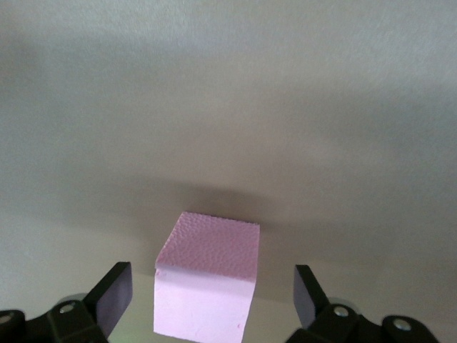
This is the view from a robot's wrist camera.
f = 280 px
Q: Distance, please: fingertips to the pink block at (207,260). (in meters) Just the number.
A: 0.011
